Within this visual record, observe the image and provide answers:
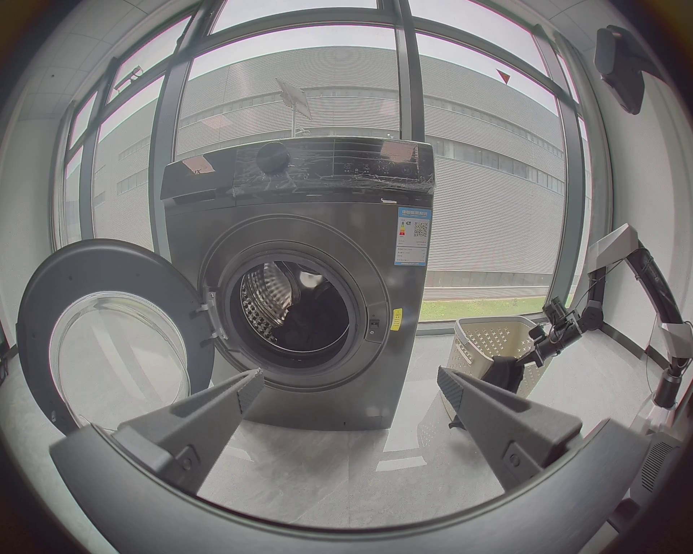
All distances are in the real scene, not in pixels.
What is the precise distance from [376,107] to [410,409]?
4.690 ft

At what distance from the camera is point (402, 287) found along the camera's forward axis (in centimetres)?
36.9

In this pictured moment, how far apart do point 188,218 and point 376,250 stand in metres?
0.403

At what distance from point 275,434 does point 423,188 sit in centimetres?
82.9

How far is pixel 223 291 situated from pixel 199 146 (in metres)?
1.115

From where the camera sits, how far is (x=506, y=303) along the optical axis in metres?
1.117

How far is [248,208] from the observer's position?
0.317 meters

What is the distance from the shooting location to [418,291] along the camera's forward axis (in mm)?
372

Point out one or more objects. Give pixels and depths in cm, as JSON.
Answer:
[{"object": "washing machine", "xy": [303, 217], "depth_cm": 32.6}]

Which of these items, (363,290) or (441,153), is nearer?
(363,290)

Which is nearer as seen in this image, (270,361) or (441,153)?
(270,361)

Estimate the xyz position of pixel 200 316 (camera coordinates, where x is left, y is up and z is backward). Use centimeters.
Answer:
(32.3, -8.9, -34.7)

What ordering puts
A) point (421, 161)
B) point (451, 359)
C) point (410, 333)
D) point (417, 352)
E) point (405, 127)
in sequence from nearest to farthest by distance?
point (421, 161), point (410, 333), point (451, 359), point (405, 127), point (417, 352)

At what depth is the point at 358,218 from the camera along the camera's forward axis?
12.85 inches

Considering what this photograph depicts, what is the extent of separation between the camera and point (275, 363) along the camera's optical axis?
1.477 ft

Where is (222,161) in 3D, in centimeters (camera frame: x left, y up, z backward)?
(24.0, 22.5, -28.7)

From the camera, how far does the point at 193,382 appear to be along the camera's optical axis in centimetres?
32.5

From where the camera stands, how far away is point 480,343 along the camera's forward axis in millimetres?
646
